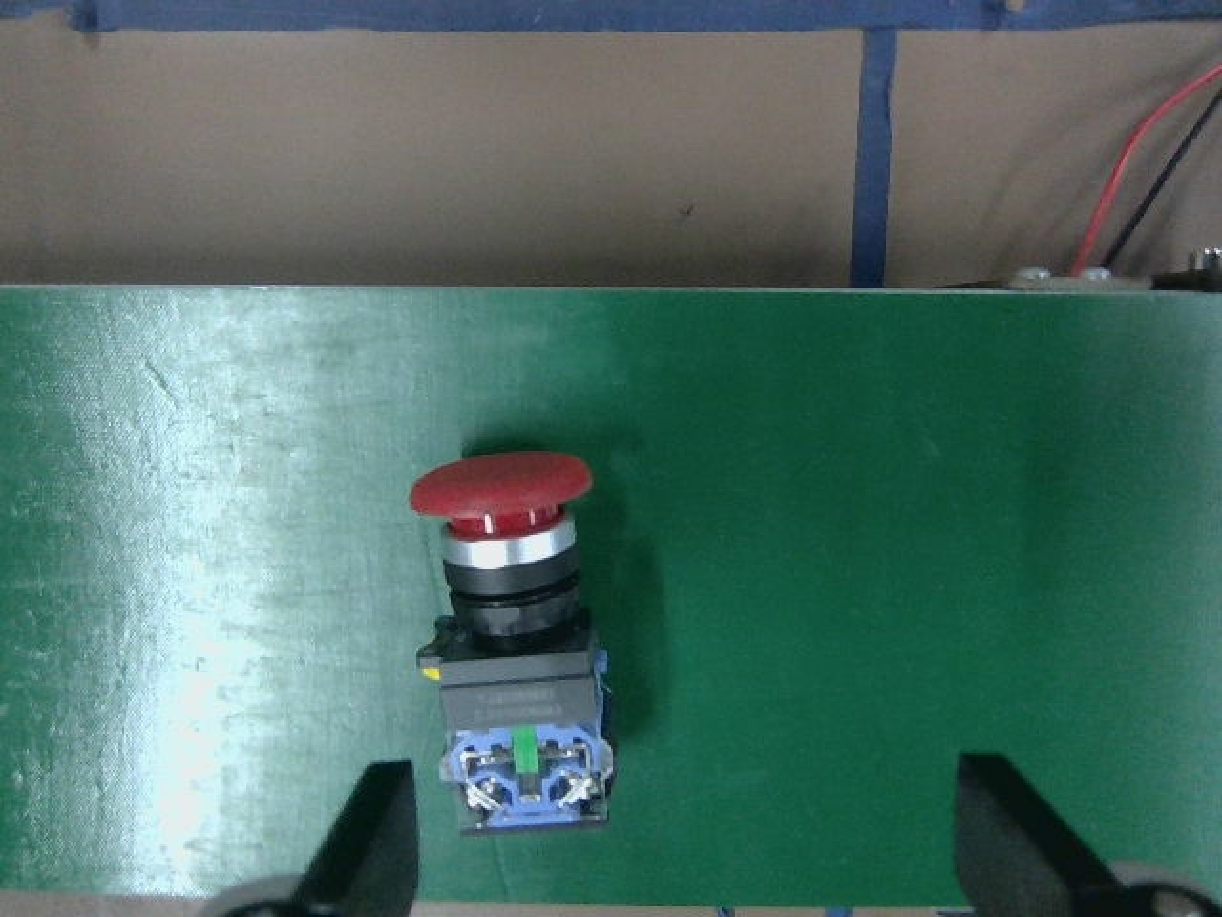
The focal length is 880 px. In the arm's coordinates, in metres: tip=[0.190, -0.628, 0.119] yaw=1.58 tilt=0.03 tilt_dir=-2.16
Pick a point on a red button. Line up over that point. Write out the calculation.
Red button: pixel (499, 495)
Going straight down, the gripper lands at: (670, 680)
Offset right in the image: about -0.036 m
Offset up in the image: about 0.050 m
Image right, in the arm's axes = (cos(yaw), sin(yaw)) = (cos(1.58), sin(1.58)) = (-0.009, 1.000)
Image up, in the arm's axes = (-sin(yaw), cos(yaw)) = (-1.000, -0.009)
Move = offset right * image right + offset up * image up = -0.036 * (-0.009, 1.000) + 0.050 * (-1.000, -0.009) = (-0.050, -0.036) m
Goal = tip + move = (0.190, -0.628) + (-0.050, -0.036) = (0.140, -0.664) m
Length of the move = sqrt((-0.050)^2 + (-0.036)^2) = 0.062 m
Lined up already (within 0.02 m)? 0.062 >= 0.02, so no
